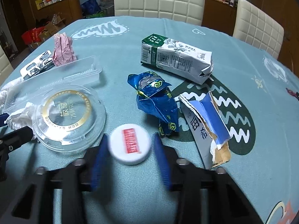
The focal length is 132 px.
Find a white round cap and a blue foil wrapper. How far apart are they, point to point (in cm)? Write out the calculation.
White round cap: pixel (130, 143), depth ≈ 11.4 cm
Blue foil wrapper: pixel (155, 102), depth ≈ 10.9 cm
Gap across the image ≈ 4.3 cm
Depth gap = 11.4 - 10.9 = 0.5 cm
Total distance = √(gap across the image² + depth gap²) = √(4.3² + 0.5²) = 4.3 cm
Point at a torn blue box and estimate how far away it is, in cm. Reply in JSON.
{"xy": [205, 127], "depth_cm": 10.1}
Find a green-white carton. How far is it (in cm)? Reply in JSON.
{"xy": [176, 58], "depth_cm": 16.0}
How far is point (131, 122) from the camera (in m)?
0.140
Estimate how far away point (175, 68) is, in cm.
17.0
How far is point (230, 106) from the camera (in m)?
0.146
